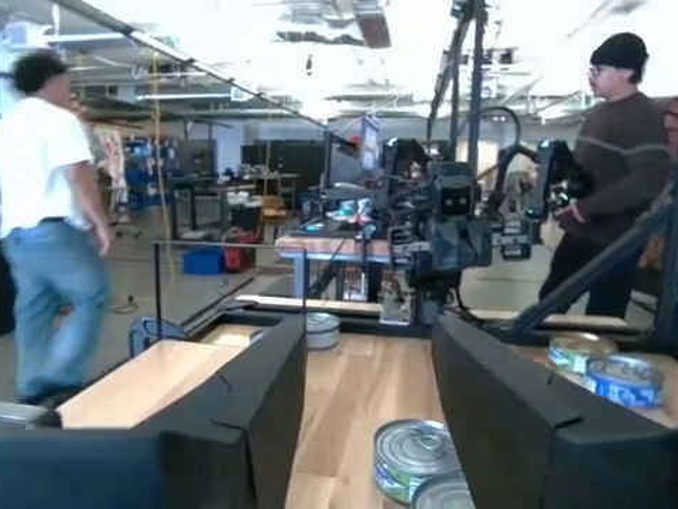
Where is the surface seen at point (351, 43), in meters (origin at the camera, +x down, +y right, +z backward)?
(-1.960, 0.108, -4.258)

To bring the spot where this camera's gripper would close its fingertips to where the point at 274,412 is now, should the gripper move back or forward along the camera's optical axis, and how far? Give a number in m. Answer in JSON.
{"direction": "back", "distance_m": 0.039}

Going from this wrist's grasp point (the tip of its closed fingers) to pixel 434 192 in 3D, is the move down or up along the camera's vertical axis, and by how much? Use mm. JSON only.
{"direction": "up", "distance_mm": 103}

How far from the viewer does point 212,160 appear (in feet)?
15.744

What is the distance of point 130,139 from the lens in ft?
15.870

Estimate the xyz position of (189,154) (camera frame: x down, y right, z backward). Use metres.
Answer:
(-1.052, -1.578, -4.821)

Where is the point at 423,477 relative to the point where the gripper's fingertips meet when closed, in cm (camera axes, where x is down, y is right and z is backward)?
(16.3, 6.0, -26.5)

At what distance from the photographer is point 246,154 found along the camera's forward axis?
471.2 centimetres

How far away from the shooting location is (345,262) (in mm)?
1750

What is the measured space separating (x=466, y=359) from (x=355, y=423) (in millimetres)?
449

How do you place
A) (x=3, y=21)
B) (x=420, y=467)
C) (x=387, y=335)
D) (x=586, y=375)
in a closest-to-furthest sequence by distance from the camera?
(x=420, y=467) → (x=586, y=375) → (x=387, y=335) → (x=3, y=21)

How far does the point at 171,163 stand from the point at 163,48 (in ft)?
3.679

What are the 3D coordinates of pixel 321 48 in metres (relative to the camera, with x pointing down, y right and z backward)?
(-2.000, -0.175, -4.461)

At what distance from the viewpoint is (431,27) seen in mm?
3984

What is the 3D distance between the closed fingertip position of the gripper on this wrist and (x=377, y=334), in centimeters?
67.7

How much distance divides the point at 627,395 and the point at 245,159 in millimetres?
4534

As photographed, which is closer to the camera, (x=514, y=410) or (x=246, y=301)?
(x=514, y=410)

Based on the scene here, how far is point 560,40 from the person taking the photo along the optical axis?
3676 millimetres

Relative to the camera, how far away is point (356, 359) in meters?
0.670

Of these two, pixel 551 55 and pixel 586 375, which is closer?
pixel 586 375

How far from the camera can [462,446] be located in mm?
89

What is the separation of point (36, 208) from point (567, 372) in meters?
2.056

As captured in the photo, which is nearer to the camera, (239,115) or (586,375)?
(586,375)

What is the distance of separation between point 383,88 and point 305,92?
0.772 meters

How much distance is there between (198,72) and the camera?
4691 millimetres

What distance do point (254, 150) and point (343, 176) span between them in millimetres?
2050

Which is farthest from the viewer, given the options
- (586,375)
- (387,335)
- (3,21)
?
(3,21)
